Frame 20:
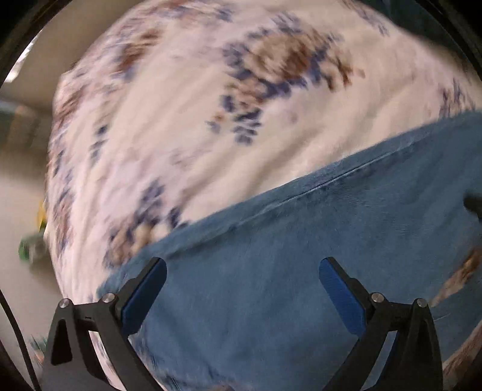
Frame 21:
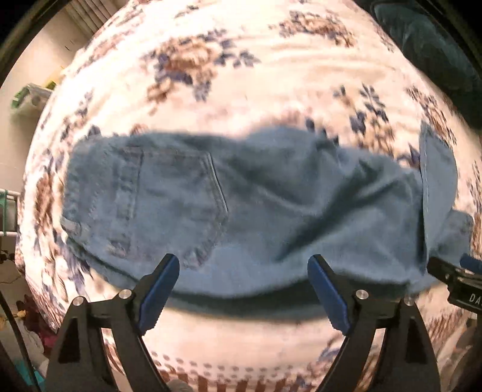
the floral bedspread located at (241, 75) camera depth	25 cm
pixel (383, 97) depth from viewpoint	24 cm
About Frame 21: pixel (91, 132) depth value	25 cm
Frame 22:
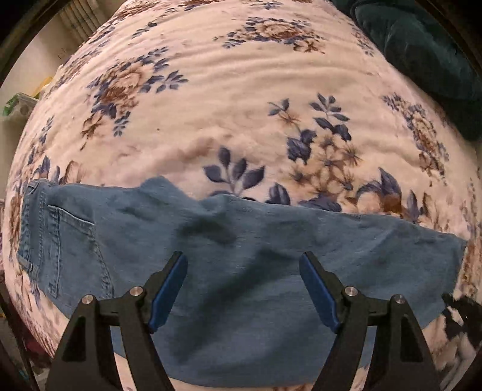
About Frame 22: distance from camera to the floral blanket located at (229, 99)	22 cm
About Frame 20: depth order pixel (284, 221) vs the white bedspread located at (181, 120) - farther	the white bedspread located at (181, 120)
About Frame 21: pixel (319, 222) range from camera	21 cm
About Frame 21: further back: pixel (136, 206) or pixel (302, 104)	pixel (302, 104)
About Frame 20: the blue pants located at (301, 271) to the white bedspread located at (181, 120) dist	19 cm
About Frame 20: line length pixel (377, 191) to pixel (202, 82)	21 cm
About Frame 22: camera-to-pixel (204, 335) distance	16 cm
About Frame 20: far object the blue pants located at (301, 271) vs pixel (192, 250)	pixel (192, 250)
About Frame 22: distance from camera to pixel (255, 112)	22 cm
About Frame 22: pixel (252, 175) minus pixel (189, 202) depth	3 cm
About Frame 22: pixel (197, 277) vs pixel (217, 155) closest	pixel (197, 277)
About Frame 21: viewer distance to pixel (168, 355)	20 cm
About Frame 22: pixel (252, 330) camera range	16 cm
